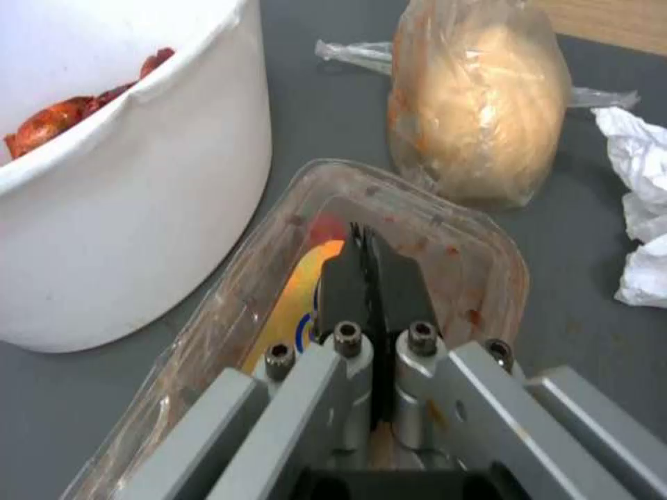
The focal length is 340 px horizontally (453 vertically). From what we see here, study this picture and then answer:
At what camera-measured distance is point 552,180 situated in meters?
0.19

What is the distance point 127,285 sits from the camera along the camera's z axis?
15.5 cm

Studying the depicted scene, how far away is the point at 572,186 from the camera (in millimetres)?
184

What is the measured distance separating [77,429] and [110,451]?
1.05 inches

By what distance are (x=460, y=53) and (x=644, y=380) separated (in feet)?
0.43

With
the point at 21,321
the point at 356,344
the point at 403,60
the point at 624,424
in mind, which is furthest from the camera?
the point at 403,60

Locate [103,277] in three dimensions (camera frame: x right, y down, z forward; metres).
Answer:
(-0.100, 0.010, 0.145)

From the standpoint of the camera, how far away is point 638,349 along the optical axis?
14.0 centimetres

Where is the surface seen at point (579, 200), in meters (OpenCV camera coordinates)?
(0.129, -0.019, 0.179)

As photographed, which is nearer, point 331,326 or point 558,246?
point 331,326

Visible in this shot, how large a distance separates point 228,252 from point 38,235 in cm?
8.6

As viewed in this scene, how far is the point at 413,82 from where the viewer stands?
0.624ft

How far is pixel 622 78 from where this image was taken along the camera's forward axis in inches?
8.83

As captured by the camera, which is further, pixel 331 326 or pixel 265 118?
pixel 265 118

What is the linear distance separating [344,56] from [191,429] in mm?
252

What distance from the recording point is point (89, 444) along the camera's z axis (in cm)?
16.2

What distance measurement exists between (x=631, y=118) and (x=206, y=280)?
0.22 m

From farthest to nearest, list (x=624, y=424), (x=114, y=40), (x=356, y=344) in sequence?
(x=114, y=40) → (x=356, y=344) → (x=624, y=424)

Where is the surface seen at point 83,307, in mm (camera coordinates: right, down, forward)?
(-113, 20, 150)

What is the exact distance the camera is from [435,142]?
0.589ft

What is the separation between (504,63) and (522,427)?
0.14 meters

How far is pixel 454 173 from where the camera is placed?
0.18 metres
